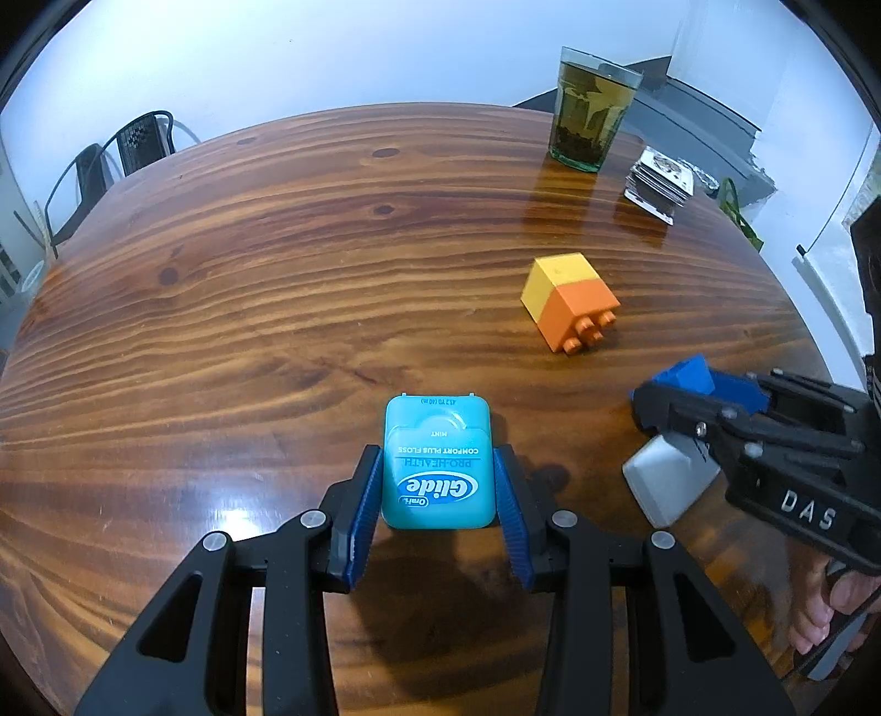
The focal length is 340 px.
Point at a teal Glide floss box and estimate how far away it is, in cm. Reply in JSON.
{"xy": [439, 483], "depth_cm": 10.8}
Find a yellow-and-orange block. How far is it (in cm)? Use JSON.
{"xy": [567, 299], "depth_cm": 14.6}
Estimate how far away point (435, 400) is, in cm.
12.4
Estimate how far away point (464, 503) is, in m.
0.107
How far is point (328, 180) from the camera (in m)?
0.249
